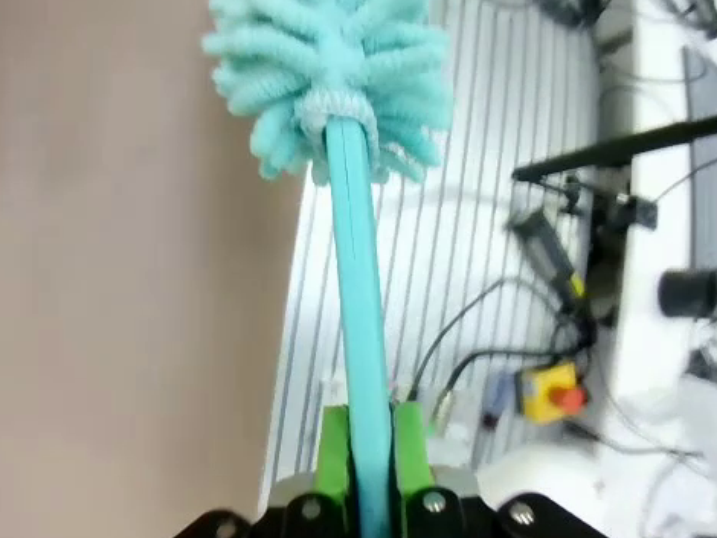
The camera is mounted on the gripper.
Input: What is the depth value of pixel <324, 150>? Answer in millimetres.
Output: 142 mm
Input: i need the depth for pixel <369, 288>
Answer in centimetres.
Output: 13 cm
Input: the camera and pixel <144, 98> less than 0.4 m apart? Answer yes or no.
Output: no
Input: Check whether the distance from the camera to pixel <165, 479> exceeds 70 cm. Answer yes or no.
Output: no
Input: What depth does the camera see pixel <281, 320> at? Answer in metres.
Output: 0.55 m
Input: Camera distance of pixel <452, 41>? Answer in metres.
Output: 0.77 m
